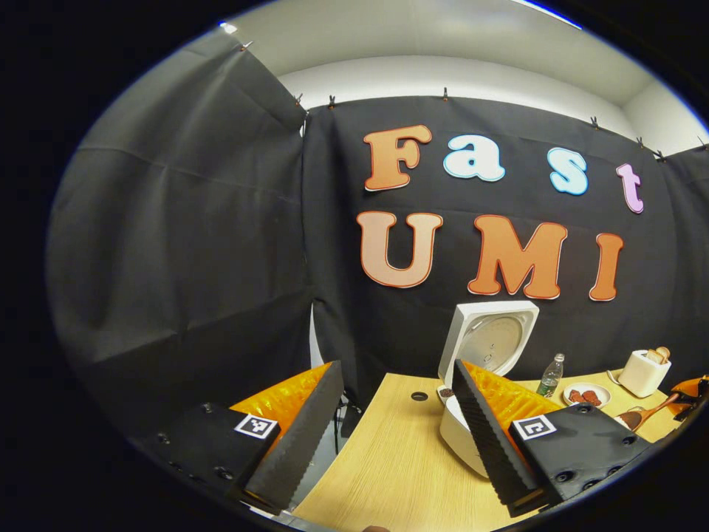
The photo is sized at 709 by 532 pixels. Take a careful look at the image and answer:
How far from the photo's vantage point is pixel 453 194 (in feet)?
2.525

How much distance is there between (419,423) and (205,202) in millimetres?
895

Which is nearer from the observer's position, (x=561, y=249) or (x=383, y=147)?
(x=561, y=249)

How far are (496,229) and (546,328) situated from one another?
48.6 centimetres

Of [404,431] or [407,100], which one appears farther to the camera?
[407,100]

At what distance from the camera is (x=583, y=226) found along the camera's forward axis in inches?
22.32

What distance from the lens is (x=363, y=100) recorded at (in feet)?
2.904

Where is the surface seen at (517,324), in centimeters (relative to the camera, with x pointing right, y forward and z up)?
(36.6, 43.0, -15.4)

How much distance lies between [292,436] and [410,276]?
833mm

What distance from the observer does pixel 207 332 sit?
501 millimetres

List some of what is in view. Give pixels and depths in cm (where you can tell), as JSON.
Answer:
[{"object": "white rice cooker", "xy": [456, 436], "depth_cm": 34.7}, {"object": "wooden spoon", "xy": [650, 412]}, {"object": "wooden table", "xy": [388, 459]}]

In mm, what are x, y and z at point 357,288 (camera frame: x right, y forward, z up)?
(10, 1006, -109)

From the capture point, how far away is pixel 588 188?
53.6 cm

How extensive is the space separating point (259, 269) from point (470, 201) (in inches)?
30.43

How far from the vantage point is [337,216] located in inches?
39.27

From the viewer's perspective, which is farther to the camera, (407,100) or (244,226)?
(407,100)

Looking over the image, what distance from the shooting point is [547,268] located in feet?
2.096

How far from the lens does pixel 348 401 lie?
3.701 ft
